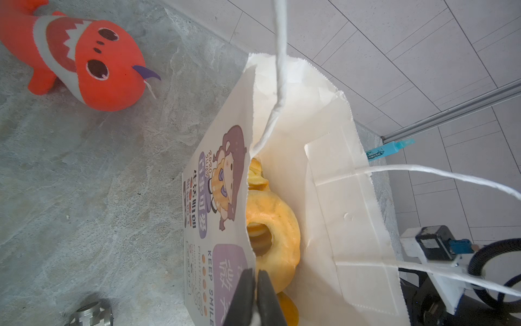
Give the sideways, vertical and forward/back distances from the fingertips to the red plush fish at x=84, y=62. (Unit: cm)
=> left: 21.4 centimeters; up: 10.2 centimeters; forward: 21.1 centimeters
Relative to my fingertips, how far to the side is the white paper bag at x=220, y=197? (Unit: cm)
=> left: 2.4 centimeters
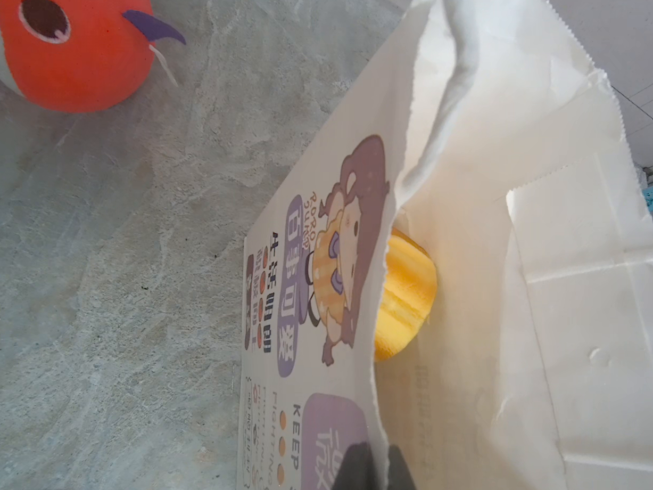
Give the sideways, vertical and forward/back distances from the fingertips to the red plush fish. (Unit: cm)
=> left: 19.4 centimeters; up: 10.9 centimeters; forward: 19.0 centimeters
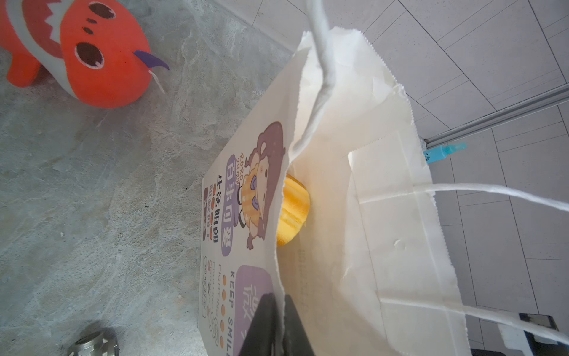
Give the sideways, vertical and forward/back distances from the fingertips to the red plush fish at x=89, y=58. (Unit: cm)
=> left: 19.8 centimeters; up: 10.9 centimeters; forward: 19.2 centimeters
